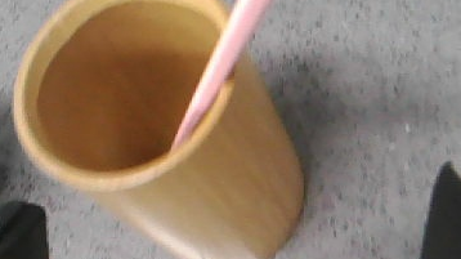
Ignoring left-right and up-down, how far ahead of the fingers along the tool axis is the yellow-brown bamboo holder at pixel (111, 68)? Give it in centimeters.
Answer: Approx. 14.6 cm
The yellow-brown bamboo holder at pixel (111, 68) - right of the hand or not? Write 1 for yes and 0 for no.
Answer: 0
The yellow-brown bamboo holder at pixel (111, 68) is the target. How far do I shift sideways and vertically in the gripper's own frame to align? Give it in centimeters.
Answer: Left: 4.9 cm and down: 2.1 cm
